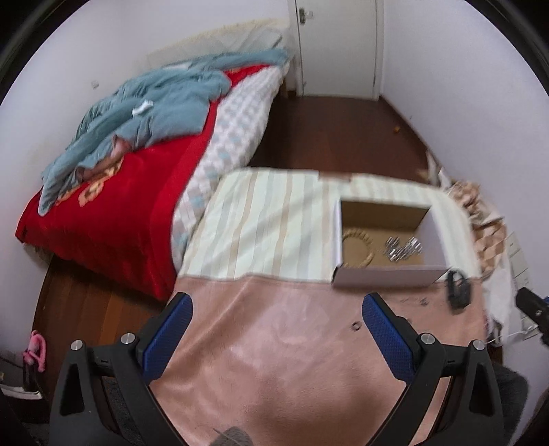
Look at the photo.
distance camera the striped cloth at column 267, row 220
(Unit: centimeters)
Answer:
39.6
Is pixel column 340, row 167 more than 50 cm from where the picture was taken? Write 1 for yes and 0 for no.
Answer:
1
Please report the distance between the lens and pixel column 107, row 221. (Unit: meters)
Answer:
0.399
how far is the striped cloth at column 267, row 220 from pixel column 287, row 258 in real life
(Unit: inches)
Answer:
3.5
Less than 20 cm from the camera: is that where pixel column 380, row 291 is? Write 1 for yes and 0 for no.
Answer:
0
